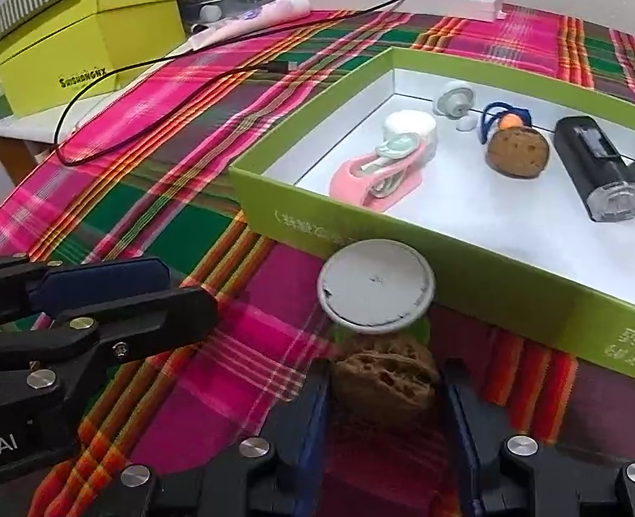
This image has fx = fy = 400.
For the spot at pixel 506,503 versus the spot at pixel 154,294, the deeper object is the spot at pixel 154,294.
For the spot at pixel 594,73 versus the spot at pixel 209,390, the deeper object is the spot at pixel 594,73.
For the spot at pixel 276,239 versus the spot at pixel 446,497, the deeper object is the spot at pixel 276,239.
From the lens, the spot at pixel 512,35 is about 323 mm away.
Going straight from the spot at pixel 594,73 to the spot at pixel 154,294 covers 360 mm.
